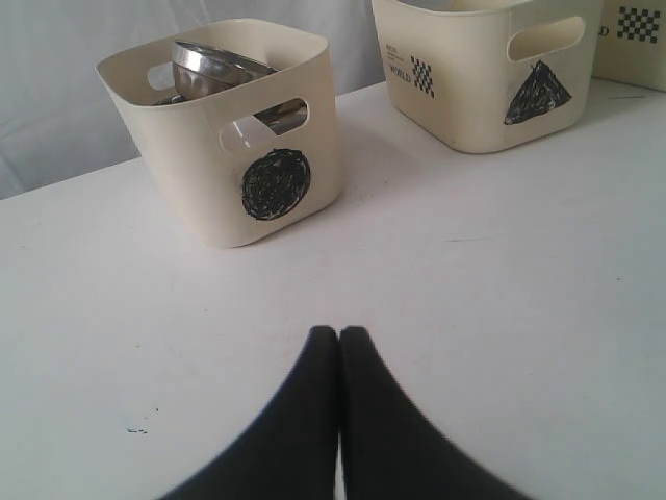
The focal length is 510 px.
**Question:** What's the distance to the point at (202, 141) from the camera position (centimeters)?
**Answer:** 38.9

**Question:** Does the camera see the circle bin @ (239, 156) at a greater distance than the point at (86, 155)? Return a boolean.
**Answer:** false

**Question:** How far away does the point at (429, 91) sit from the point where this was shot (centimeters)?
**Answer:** 53.5

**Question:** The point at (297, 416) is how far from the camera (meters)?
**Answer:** 0.079

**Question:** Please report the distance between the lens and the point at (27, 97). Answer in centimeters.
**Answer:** 66.3

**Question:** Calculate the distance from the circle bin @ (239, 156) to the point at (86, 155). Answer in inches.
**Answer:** 16.3

